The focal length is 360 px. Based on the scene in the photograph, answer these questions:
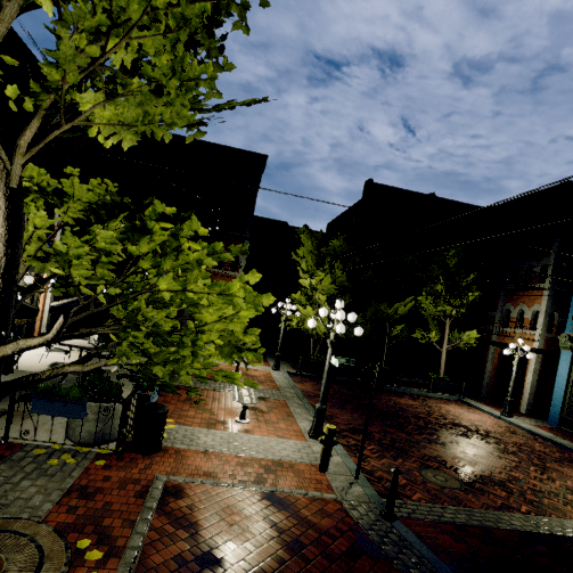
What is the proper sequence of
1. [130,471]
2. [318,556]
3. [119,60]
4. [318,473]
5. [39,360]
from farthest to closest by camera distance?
[39,360] → [318,473] → [130,471] → [318,556] → [119,60]

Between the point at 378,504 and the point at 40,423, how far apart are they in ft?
22.8

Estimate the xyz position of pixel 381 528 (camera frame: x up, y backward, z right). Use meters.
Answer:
(-3.98, -5.74, 1.54)

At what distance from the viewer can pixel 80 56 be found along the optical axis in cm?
257

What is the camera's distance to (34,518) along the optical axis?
438cm

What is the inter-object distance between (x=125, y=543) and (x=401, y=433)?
9.51 m

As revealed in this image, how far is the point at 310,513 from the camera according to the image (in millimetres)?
5779

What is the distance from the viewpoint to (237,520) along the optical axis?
205 inches

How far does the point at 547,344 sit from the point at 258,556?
20156 millimetres

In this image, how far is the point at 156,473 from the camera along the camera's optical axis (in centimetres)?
612

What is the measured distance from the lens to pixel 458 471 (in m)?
9.29

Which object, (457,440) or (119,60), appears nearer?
(119,60)

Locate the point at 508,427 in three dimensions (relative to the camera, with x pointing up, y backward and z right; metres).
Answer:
(-6.07, -15.39, 9.36)

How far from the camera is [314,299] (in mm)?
19969

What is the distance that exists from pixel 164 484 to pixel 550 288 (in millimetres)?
20614

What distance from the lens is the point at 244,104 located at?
3.90 meters

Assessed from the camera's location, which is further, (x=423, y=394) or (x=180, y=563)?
(x=423, y=394)

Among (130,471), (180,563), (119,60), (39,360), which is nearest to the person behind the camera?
(119,60)

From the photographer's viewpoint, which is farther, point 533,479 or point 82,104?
point 533,479

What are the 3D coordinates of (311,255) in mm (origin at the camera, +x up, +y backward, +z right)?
(1521, -19784, 1291)

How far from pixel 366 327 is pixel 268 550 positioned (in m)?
16.2

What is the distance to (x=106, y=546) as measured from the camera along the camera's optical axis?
4191mm

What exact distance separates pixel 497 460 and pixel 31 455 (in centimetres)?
1191
